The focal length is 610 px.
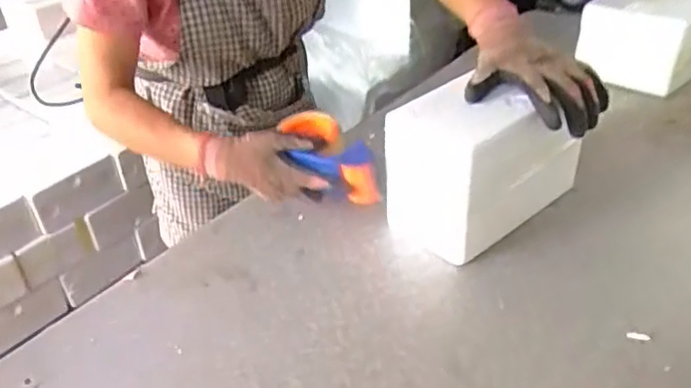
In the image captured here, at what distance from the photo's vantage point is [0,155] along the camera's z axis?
58.03 inches

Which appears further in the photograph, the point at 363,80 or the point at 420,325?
the point at 363,80

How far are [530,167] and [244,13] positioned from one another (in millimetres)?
440

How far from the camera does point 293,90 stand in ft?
3.336

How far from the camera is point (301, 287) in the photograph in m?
0.675

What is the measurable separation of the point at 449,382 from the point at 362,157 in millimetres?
274

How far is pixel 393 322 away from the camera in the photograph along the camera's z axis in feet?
2.076

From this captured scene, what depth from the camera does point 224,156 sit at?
737 mm

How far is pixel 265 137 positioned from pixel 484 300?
311mm

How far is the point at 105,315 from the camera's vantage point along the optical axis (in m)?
0.656

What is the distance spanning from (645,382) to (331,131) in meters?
0.419

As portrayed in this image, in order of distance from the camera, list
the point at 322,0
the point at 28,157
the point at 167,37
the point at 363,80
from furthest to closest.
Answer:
1. the point at 363,80
2. the point at 28,157
3. the point at 322,0
4. the point at 167,37

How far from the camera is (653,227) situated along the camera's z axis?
71.3 centimetres

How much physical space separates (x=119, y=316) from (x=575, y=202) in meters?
0.559

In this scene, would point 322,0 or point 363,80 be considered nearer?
point 322,0

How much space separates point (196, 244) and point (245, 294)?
11.6cm

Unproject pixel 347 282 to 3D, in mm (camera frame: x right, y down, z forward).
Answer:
(1, 99, 680)

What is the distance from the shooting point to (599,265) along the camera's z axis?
2.191ft

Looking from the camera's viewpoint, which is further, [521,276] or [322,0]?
[322,0]

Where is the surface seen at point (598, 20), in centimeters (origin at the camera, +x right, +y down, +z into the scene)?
(40.1, -27.6, 101.1)

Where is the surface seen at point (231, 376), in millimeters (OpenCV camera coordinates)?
(-110, 175, 577)

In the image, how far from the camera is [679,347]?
23.03 inches

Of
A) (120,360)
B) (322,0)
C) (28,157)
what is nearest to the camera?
(120,360)
